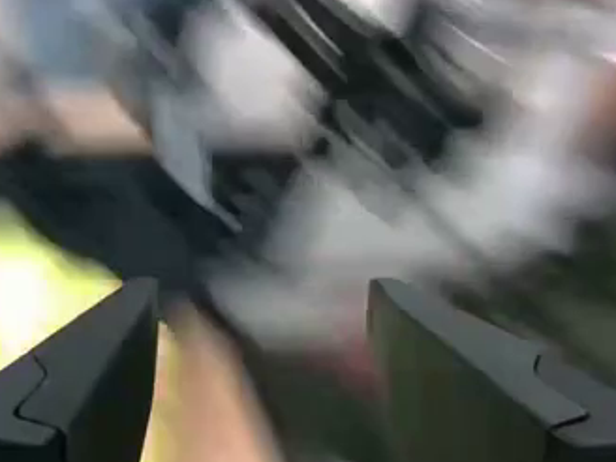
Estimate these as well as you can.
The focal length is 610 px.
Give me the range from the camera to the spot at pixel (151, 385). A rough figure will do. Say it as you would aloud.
Nine centimetres.

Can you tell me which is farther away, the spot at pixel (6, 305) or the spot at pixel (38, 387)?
The spot at pixel (6, 305).

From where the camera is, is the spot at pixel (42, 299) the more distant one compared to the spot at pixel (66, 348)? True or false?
True.

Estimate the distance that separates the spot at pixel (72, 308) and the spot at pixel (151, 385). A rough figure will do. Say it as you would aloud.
Thirty-eight centimetres.

